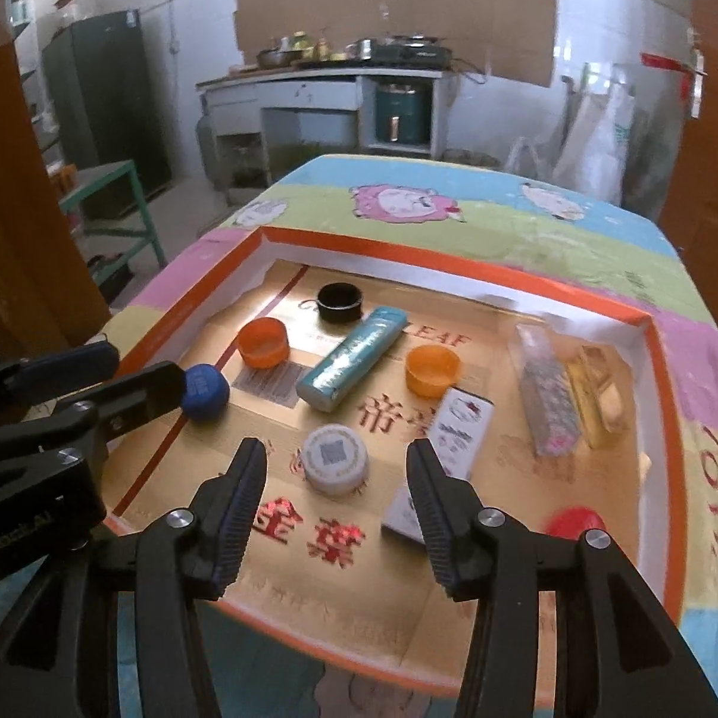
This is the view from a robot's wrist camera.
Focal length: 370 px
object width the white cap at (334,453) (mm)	28
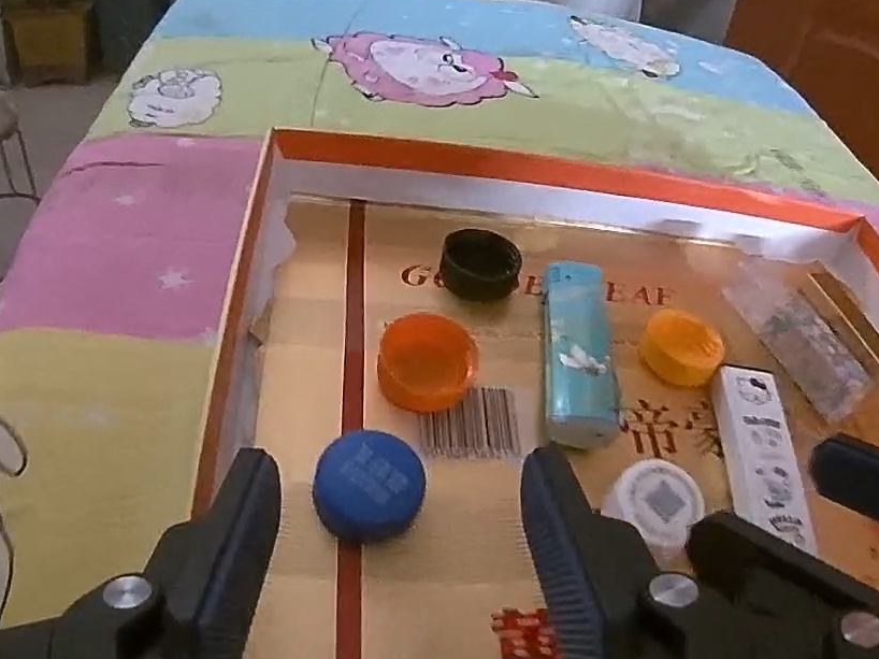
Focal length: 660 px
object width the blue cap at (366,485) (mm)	29
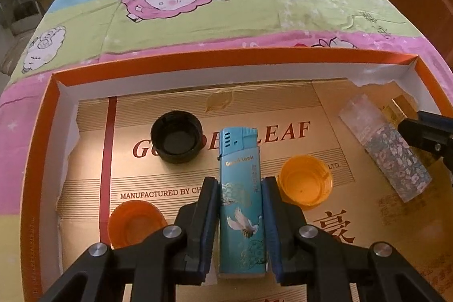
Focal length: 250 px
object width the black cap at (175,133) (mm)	29
